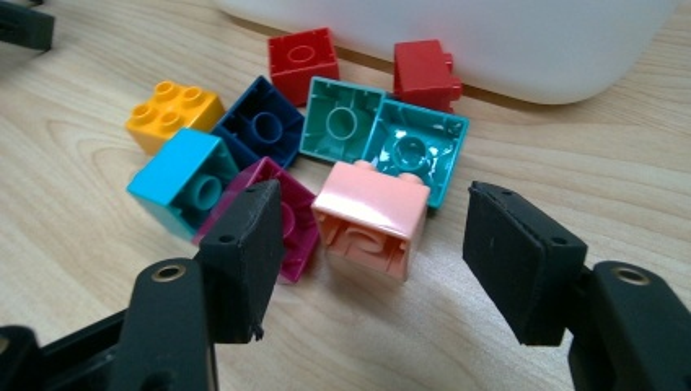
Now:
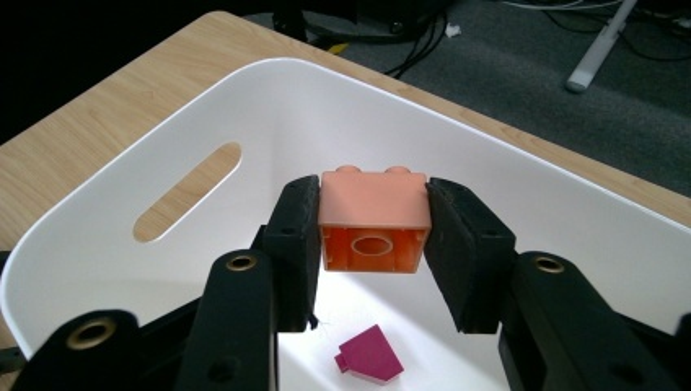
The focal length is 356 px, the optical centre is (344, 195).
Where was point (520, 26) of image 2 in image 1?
out of view
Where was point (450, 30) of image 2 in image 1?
out of view
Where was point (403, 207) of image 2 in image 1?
moved
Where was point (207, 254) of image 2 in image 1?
out of view
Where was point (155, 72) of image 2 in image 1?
out of view
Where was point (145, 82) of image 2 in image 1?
out of view
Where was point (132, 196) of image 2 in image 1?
out of view
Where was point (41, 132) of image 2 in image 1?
out of view
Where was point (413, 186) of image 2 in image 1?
moved
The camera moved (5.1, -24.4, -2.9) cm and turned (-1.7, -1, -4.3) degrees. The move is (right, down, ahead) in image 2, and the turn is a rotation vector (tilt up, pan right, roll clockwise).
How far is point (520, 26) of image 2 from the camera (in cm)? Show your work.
Match in image 1: out of view, so can't triangulate
Estimated depth ≈ 155.3 cm
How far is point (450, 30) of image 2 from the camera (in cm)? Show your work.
Match in image 1: out of view, so can't triangulate
Estimated depth ≈ 156.6 cm
